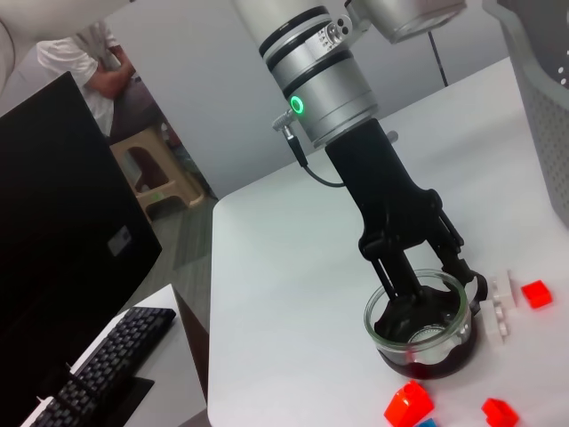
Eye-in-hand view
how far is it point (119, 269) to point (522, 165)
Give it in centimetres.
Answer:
Somewhere around 62.9 cm.
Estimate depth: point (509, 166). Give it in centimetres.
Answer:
I'd say 53.8 cm.
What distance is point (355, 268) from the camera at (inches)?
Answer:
Looks like 20.7 in.
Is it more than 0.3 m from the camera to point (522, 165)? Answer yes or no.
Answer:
yes
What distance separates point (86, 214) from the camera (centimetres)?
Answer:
The depth is 81.9 cm.
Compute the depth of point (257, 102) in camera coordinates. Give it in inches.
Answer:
About 30.4 in.
